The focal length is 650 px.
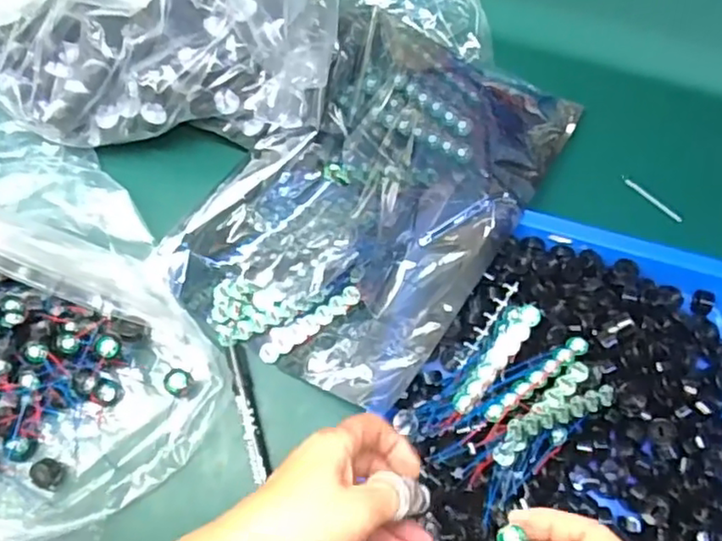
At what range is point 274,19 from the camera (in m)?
0.531

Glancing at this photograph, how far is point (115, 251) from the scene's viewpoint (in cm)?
54.5

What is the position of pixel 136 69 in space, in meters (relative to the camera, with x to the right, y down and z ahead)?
(-0.178, -0.159, 0.512)

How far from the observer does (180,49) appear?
0.521m

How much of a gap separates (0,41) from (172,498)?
0.397 metres

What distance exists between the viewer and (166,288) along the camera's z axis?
1.734ft

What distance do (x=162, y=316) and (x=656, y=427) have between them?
40.0cm

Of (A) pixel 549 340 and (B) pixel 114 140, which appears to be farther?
(B) pixel 114 140

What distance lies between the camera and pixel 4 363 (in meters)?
0.491

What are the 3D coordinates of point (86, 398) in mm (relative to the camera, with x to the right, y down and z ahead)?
(-211, 98, 501)

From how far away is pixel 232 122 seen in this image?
0.553 meters

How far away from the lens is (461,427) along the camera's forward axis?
48.5cm

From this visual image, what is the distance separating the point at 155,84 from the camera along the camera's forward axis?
515 millimetres

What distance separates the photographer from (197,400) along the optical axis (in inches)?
20.43

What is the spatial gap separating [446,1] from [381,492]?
1.598ft

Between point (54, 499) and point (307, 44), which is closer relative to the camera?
point (54, 499)

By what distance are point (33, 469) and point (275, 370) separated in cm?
19.4

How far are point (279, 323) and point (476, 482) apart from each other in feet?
0.646

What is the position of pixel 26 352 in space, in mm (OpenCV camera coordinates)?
(-254, 62, 494)

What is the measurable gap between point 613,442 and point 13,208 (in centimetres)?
53.9
